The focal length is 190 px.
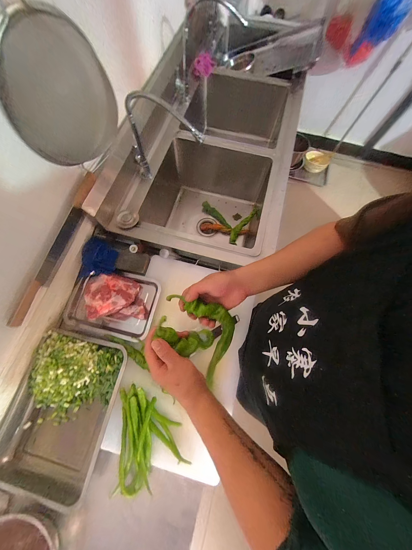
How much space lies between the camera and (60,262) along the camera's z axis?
2.138 ft

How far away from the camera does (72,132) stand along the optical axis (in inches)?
25.00

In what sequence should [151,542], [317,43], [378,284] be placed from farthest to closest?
[317,43]
[151,542]
[378,284]

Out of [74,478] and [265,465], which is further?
[74,478]

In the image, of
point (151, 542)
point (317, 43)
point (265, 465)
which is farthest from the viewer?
point (317, 43)

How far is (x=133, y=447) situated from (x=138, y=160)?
0.950 meters

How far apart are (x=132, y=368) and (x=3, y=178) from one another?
0.574 metres

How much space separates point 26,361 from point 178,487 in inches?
22.49

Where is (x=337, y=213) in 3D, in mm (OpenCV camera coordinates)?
(1358, -639, 1991)

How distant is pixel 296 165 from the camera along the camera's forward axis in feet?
5.638

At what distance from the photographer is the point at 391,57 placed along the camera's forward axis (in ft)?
4.120

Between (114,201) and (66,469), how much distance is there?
99.9cm

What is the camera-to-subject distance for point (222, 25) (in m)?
1.424

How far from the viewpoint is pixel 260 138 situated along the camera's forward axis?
1224mm

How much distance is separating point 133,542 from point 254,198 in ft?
4.472

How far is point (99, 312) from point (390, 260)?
70.3cm

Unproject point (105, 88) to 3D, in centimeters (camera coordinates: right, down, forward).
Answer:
(-28.6, -52.9, 54.7)

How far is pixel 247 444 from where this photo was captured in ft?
0.993

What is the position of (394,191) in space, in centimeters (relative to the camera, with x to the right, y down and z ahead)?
(182.9, -80.9, 186.8)

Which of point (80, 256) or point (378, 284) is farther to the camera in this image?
point (80, 256)

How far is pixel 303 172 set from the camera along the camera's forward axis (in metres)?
1.761

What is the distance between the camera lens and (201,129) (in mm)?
1292
